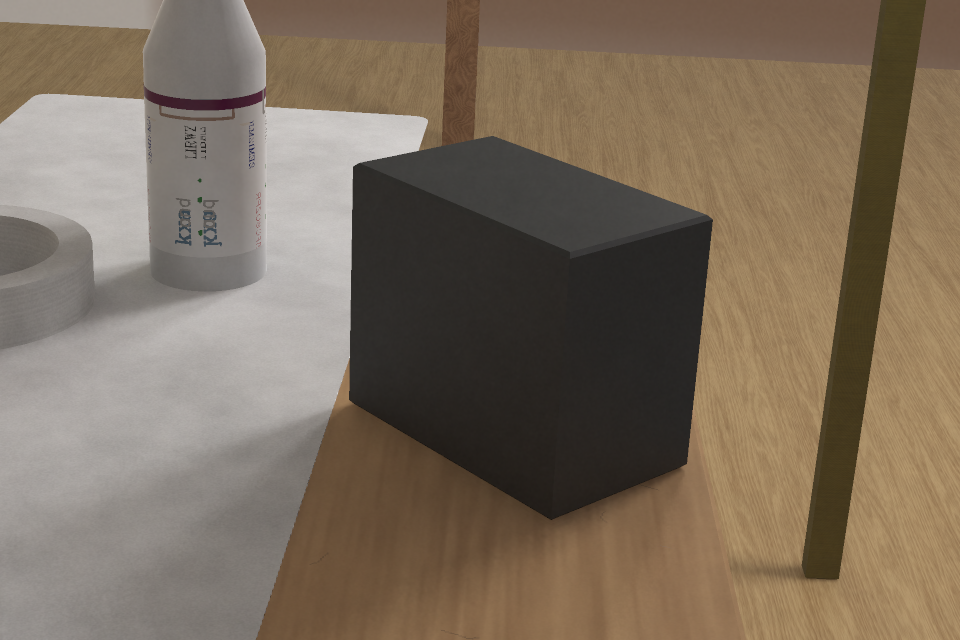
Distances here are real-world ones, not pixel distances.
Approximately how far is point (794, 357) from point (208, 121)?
247.0cm

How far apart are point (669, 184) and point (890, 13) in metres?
1.95

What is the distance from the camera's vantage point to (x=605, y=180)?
0.55 m

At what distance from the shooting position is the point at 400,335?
55.5 cm

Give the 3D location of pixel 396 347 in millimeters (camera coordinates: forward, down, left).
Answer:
(558, 9, 28)

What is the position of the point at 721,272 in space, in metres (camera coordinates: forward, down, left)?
(3.408, -0.099, -0.501)

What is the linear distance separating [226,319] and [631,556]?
22.4 cm

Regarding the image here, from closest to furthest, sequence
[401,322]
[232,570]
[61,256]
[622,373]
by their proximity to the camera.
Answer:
1. [232,570]
2. [622,373]
3. [401,322]
4. [61,256]

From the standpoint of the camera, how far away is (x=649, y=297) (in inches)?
20.14

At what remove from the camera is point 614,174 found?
13.111 feet

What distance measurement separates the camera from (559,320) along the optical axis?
49.1cm

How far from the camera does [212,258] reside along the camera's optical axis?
67.3 cm

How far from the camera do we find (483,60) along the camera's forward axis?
4996 mm

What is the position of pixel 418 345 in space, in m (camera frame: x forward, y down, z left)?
(0.548, 0.009, 0.021)

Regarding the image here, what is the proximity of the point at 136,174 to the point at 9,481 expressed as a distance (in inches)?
12.51

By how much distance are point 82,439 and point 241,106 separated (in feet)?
0.55

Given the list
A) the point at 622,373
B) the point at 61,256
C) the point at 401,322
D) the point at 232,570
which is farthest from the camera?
the point at 61,256

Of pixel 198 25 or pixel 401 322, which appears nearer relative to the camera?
pixel 401 322

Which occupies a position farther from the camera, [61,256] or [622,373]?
[61,256]

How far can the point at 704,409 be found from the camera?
110.09 inches

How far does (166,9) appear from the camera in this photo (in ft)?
2.12

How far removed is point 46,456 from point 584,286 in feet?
0.62
